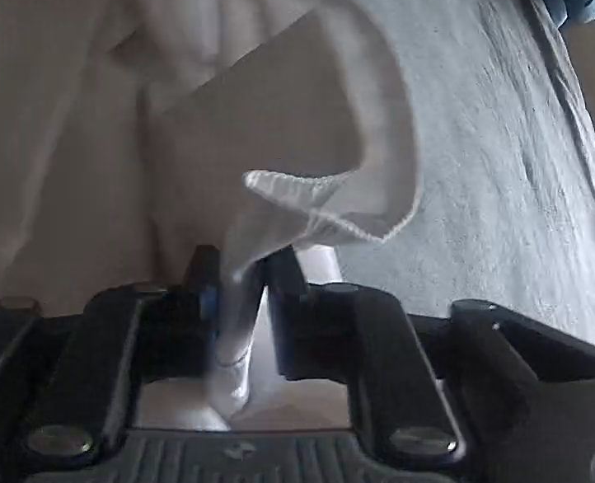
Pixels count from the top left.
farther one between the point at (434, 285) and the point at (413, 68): the point at (413, 68)
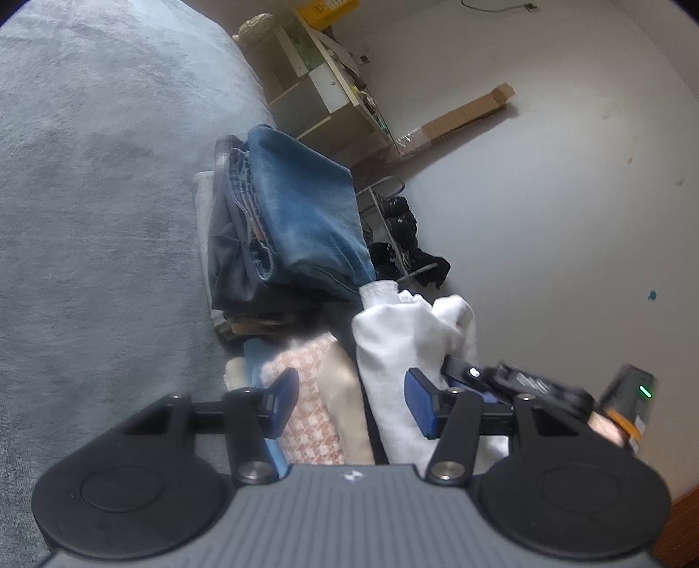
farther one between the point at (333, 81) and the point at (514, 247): the point at (514, 247)
